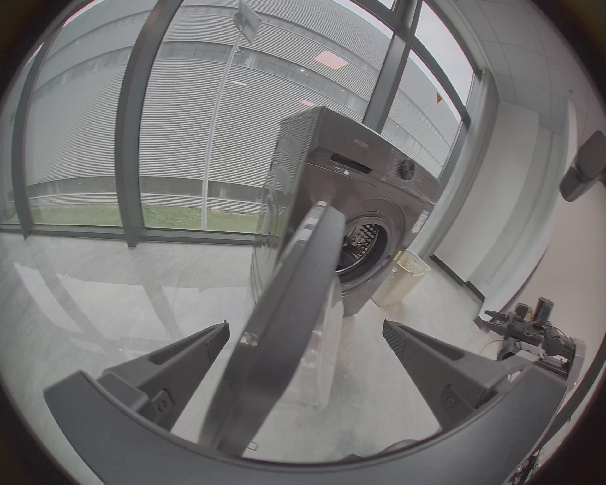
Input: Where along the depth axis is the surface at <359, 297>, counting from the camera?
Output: Roughly 78.0 centimetres.
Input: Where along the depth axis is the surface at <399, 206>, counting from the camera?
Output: Roughly 48.8 centimetres.
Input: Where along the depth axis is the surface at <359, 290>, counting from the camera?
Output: Roughly 73.5 centimetres.
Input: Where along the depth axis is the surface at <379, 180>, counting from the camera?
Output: Roughly 39.7 centimetres.
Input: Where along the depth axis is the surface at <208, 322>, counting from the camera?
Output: Roughly 63.2 centimetres.
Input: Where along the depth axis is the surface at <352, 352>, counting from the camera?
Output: Roughly 71.8 centimetres.
